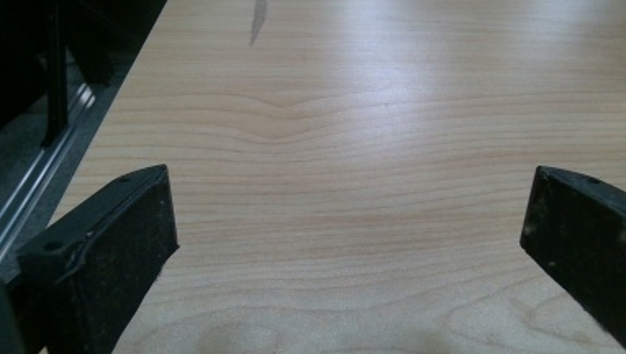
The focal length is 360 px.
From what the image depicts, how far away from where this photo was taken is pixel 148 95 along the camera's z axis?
0.719 feet

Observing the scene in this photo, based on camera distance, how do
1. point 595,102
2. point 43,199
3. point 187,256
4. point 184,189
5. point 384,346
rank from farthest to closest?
1. point 43,199
2. point 595,102
3. point 184,189
4. point 187,256
5. point 384,346

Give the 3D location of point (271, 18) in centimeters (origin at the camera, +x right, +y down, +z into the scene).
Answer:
(-3.5, -13.1, 29.2)

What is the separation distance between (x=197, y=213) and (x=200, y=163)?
32mm

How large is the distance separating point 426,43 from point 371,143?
12.4cm

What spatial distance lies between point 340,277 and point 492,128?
0.425 feet

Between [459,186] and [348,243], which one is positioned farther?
[459,186]

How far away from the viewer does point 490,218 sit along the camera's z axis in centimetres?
16.2

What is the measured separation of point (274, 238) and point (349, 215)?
36 mm

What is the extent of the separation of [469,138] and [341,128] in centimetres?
7.1

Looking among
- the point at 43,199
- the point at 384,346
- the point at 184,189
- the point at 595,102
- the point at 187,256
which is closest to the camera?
the point at 384,346

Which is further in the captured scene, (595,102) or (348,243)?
(595,102)

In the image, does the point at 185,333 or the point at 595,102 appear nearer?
the point at 185,333

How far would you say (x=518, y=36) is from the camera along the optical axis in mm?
277

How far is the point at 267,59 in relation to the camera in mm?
250

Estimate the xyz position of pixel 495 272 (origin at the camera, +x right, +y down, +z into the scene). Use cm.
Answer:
(7.4, 3.9, 14.4)

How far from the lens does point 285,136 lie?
0.197m

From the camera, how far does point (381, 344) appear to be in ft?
0.412

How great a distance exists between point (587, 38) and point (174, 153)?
31.7 cm

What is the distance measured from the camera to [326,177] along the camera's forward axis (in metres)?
0.177

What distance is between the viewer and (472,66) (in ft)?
0.812

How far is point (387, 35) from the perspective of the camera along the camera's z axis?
0.277 m

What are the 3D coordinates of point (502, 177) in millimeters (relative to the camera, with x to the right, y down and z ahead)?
(95, 0, 178)
